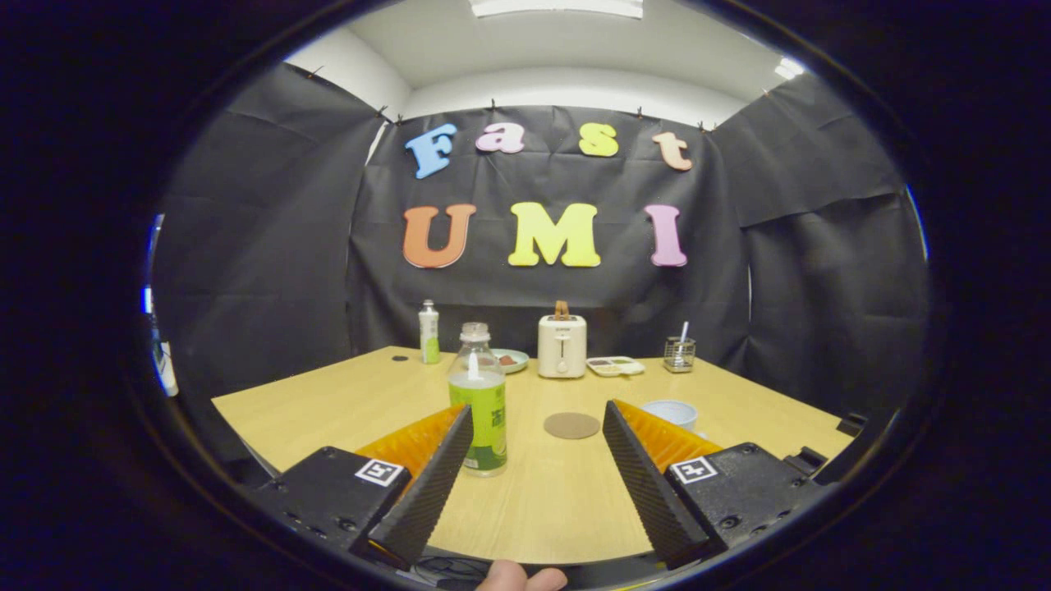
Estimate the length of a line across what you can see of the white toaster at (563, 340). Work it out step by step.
True size: about 12.7 cm
Edge pixels: (537, 340), (586, 340)
Apparent size = 586 - 537 = 49 px
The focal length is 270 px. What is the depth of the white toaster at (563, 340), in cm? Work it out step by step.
Depth = focal length * true size / apparent size = 270 * 12.7 / 49 = 70.0 cm
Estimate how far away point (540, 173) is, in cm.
100.6
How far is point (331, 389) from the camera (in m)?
0.407
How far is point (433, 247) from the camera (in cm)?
100.1
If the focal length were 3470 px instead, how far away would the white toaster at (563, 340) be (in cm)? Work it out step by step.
Depth = focal length * true size / apparent size = 3470 * 12.7 / 49 = 899.4 cm
